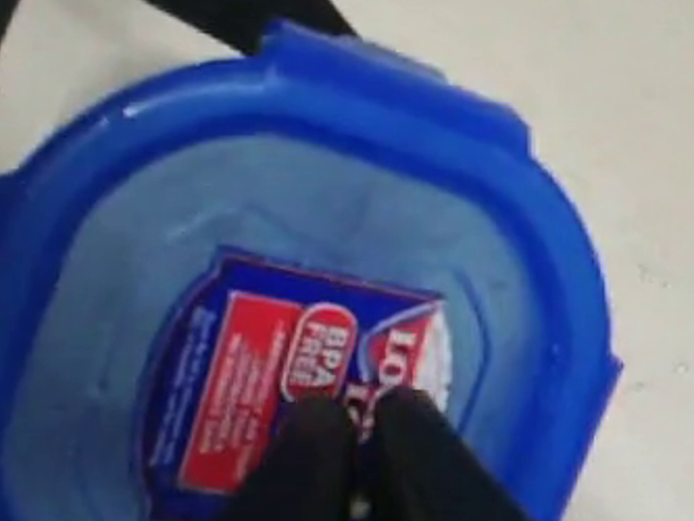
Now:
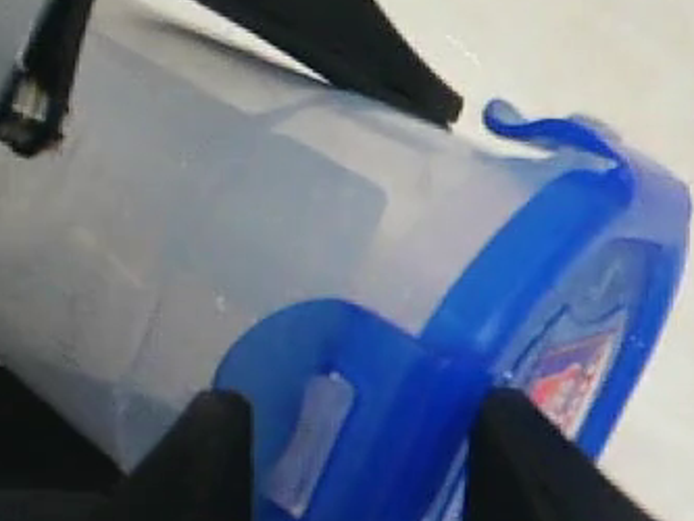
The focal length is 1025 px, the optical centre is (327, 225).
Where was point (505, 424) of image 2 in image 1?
on the gripper
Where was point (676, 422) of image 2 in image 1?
out of view
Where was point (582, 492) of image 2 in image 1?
on the gripper
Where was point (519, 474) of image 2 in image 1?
on the gripper
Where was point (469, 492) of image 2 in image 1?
on the gripper
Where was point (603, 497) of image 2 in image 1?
on the gripper
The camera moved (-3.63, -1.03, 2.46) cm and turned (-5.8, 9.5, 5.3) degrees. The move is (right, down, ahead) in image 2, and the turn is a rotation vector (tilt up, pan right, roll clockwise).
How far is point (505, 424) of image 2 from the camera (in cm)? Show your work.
Same point in image 1: it moves with the camera, so can't triangulate
Depth by eye ≈ 10.6 cm
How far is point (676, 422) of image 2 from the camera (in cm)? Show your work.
Same point in image 1: out of view, so can't triangulate
Depth by eye ≈ 29.2 cm
